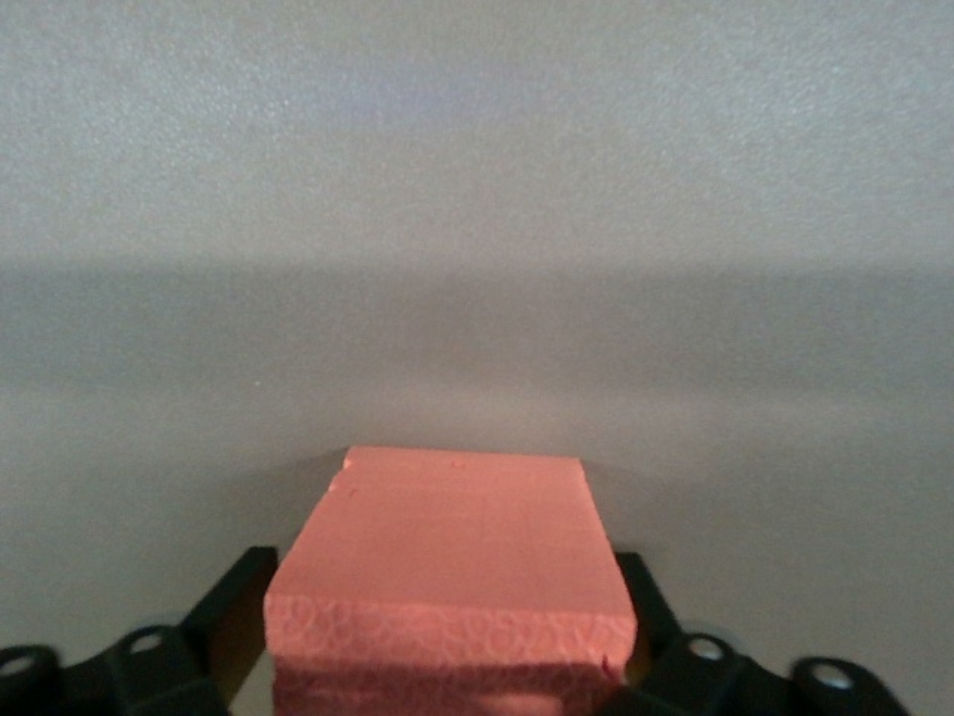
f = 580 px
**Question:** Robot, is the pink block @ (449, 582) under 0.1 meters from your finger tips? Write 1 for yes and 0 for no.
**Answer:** 1

